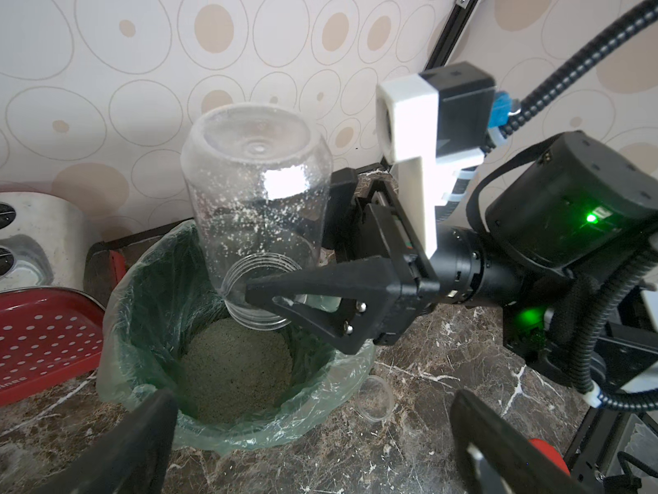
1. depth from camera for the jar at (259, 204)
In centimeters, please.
11.5 centimeters
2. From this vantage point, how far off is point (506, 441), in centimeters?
7.2 centimeters
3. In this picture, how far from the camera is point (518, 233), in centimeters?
18.0 centimeters
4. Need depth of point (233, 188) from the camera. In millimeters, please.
111 millimeters
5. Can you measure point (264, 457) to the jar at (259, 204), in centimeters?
41.2 centimeters
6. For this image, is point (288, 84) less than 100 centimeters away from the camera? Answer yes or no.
Yes
